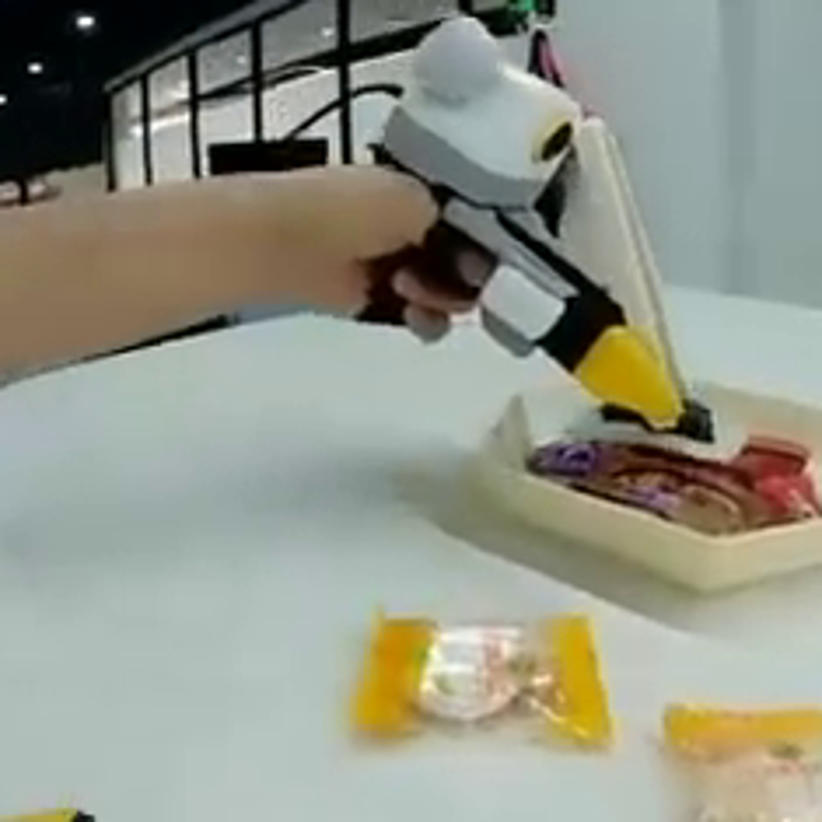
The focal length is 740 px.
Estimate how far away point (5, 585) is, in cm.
28.4
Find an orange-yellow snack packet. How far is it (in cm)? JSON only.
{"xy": [760, 764], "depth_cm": 16.7}
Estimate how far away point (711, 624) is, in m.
0.248
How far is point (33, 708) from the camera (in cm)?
21.2
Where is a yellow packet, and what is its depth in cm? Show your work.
Location: (435, 676)
Edges: (358, 683), (599, 683)
Size in the image = 599 - 358 = 241 px
Actual size ~ 7.2 cm
Distance = focal length * actual size / size in the image = 740 * 7.2 / 241 = 22.1 cm
